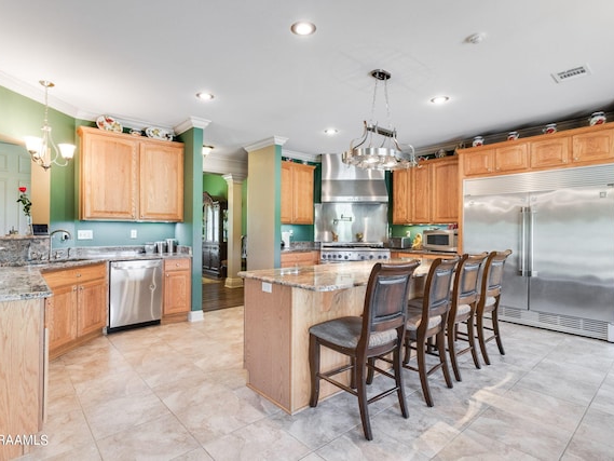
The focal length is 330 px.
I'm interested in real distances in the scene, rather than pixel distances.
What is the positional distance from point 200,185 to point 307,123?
5.56 feet

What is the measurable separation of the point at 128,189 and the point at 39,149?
3.56 ft

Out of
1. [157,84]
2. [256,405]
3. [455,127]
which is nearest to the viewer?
[256,405]

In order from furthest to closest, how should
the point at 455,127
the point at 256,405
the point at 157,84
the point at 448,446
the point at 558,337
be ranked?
1. the point at 455,127
2. the point at 558,337
3. the point at 157,84
4. the point at 256,405
5. the point at 448,446

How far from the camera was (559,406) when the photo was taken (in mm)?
2346

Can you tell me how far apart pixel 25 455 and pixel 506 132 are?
19.6 ft

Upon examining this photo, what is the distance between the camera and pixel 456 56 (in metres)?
2.79

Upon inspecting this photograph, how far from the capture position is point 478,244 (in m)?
4.75

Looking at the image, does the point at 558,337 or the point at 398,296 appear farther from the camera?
the point at 558,337

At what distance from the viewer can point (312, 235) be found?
666 centimetres

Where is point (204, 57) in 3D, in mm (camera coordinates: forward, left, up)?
(2783, 874, 1468)

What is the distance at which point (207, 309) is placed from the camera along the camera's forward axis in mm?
5063

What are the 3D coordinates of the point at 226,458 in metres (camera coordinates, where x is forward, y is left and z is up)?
(1.74, 0.43, -1.21)

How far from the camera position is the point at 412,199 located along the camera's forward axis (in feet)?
19.5

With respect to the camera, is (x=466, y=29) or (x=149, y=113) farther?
(x=149, y=113)

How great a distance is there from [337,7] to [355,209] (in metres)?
4.57

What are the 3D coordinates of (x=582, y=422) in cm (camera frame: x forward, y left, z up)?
(216, -175, -122)

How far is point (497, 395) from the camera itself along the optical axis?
2487mm

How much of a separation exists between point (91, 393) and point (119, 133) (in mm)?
3075

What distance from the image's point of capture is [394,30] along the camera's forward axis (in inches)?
95.4

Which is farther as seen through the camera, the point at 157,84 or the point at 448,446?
the point at 157,84

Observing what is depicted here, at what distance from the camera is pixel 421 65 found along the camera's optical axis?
293 cm

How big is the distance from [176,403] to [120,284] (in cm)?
206
